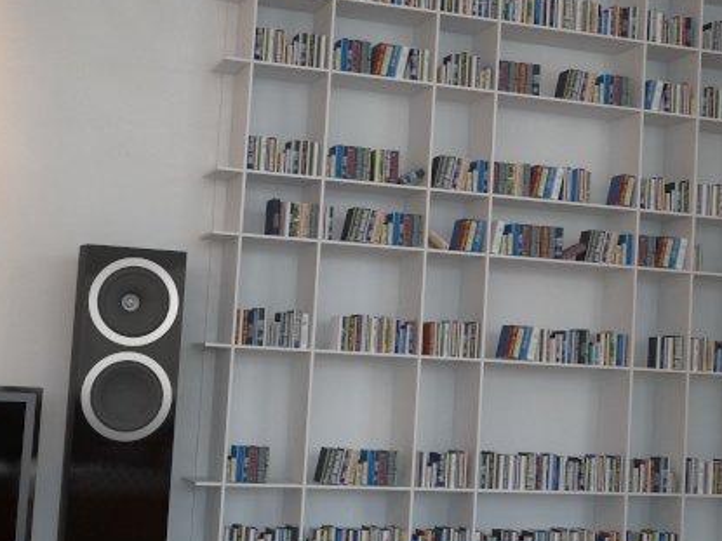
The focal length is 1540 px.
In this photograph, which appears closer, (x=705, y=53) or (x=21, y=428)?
(x=21, y=428)

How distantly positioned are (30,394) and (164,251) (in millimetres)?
540

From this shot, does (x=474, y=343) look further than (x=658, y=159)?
No

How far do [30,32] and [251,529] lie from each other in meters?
1.60

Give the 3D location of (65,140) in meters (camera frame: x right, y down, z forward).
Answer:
(-0.87, -0.39, 4.65)

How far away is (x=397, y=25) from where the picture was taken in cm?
497

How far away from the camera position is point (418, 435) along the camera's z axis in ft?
16.1

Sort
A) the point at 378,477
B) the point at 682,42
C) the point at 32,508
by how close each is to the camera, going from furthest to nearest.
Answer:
1. the point at 682,42
2. the point at 378,477
3. the point at 32,508

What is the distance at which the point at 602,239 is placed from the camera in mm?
4911

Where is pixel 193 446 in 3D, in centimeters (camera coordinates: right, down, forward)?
(-50, 53, 471)

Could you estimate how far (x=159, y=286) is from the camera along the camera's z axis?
4.38 metres

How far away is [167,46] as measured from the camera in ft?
15.6

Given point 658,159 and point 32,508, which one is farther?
point 658,159

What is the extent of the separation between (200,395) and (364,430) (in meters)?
0.53

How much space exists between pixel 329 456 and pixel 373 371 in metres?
0.38

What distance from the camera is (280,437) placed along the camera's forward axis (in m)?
4.79

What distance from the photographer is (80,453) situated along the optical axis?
169 inches

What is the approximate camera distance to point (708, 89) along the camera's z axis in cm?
506

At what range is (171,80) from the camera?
4.75 meters

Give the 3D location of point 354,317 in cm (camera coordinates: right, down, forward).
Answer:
(-2, 14, 466)

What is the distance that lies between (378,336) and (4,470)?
3.72 ft

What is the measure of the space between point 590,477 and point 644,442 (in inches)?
14.8

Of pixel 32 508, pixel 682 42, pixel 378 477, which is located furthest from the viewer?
pixel 682 42
